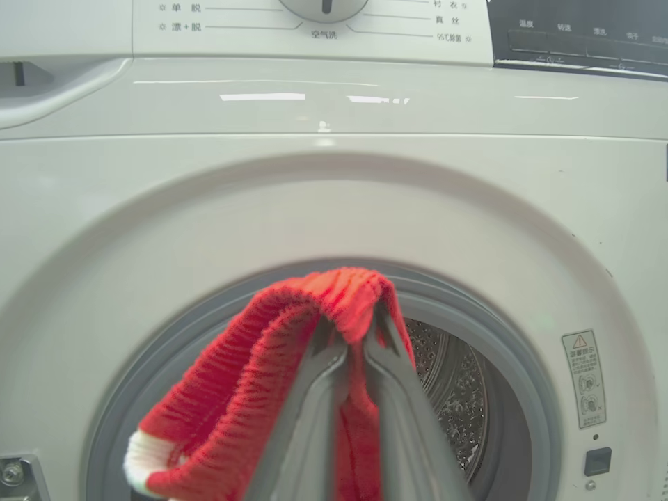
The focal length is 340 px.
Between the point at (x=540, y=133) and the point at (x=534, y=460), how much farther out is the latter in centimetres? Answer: 3.2 cm.
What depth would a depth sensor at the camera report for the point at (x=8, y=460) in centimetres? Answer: 16.1 cm.
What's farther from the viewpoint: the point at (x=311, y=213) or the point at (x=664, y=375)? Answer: The point at (x=664, y=375).
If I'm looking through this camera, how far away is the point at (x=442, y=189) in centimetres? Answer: 17.4 cm.
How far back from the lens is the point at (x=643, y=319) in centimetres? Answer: 19.1 cm.
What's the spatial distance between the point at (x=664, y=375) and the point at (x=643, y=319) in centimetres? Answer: 4.6 cm.
